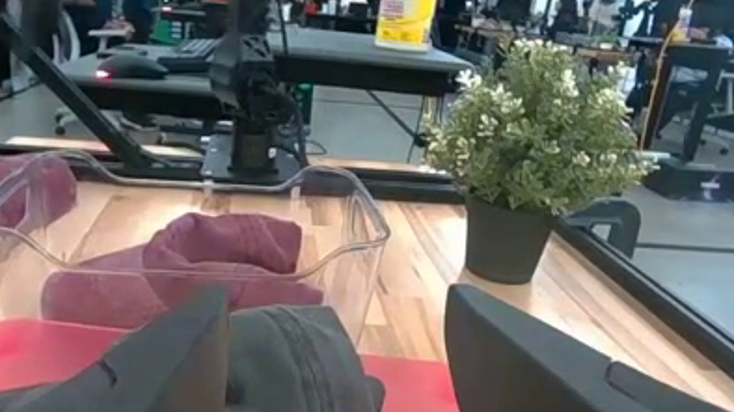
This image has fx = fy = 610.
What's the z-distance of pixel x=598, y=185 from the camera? Looks like 20.3 inches.
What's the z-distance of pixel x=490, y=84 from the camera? Looks like 20.4 inches.
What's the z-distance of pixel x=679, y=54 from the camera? Looks like 153.1 inches.
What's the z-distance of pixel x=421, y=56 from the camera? Looks like 43.7 inches.
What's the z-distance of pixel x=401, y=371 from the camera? Looks like 12.4 inches.
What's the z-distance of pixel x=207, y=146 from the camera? Looks like 32.4 inches.
